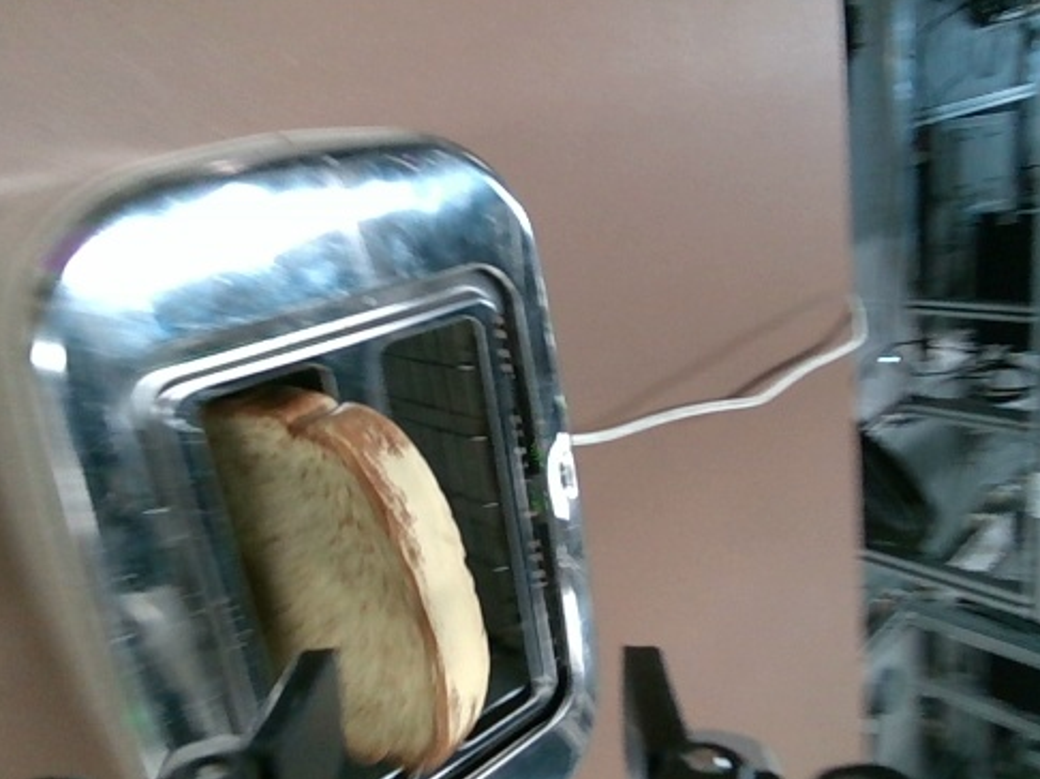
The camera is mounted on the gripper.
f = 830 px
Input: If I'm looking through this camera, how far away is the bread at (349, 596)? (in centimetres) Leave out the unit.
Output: 20.5
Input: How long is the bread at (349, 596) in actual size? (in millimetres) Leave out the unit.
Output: 104
